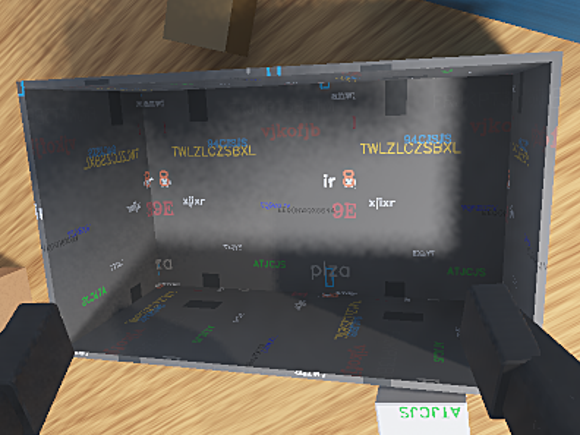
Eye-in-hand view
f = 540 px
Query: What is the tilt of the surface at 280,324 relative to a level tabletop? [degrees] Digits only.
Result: 90
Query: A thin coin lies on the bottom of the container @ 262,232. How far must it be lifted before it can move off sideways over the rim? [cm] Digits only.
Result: 8.7
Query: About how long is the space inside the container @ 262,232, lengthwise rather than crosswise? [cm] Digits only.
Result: 18.8
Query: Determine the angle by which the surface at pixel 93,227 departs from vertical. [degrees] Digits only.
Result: 0
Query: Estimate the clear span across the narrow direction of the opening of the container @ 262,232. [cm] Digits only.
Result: 10.9
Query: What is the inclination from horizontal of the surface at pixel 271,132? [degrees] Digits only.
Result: 0
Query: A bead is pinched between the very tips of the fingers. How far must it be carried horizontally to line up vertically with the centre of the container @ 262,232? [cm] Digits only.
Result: 2.1
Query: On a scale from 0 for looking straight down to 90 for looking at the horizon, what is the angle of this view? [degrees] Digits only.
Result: 19
